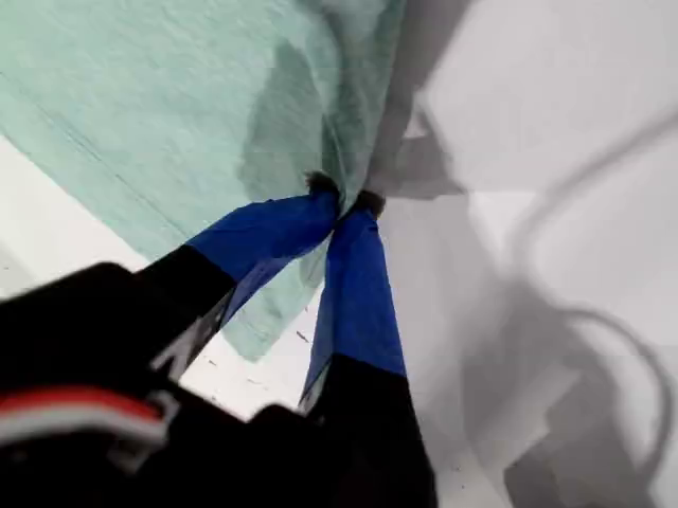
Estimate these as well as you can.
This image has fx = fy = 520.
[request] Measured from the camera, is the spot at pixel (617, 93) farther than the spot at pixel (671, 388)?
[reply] no
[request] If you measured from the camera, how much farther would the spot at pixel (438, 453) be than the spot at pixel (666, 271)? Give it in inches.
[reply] about 3.3 inches
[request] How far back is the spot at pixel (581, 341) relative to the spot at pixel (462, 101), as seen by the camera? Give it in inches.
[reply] about 1.0 inches
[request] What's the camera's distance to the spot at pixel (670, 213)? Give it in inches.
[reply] about 5.4 inches
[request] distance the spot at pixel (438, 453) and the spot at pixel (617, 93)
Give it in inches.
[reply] about 6.5 inches
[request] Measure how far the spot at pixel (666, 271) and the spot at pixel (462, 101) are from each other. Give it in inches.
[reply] about 2.9 inches
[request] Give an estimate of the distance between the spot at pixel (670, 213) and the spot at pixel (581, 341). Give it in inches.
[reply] about 2.0 inches
